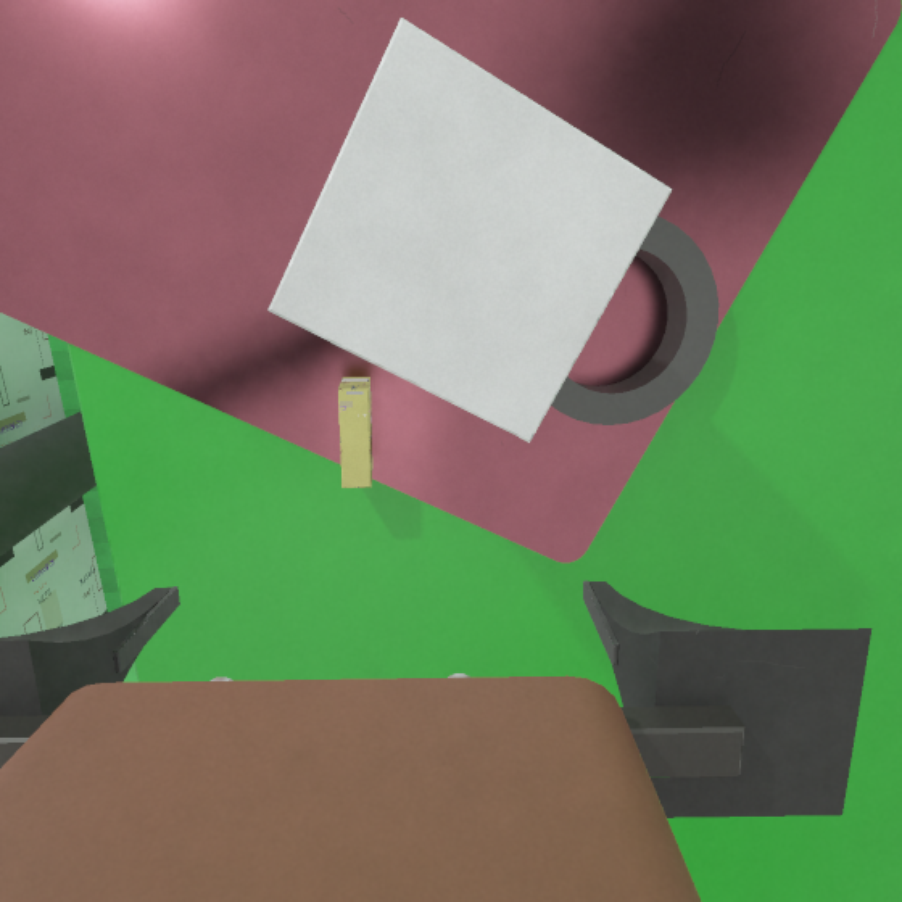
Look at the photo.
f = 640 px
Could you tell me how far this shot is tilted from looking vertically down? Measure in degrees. 16 deg
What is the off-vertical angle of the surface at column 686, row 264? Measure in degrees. 90 deg
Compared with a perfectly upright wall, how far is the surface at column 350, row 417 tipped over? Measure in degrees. 90 deg
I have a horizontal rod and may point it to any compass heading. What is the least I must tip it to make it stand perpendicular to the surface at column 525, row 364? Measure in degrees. 90 deg
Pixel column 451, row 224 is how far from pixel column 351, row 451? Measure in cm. 17 cm
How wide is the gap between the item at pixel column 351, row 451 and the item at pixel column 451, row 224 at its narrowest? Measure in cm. 3 cm
